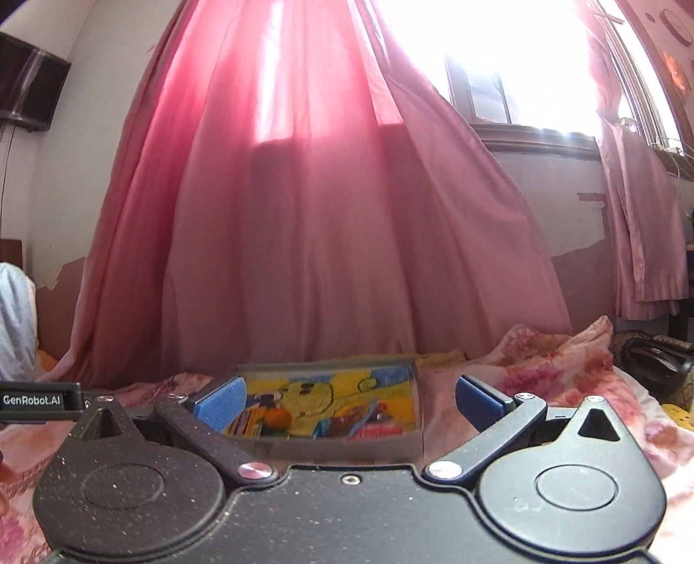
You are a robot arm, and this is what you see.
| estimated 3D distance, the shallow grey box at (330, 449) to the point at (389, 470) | 300 mm |
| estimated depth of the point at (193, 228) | 611 mm |
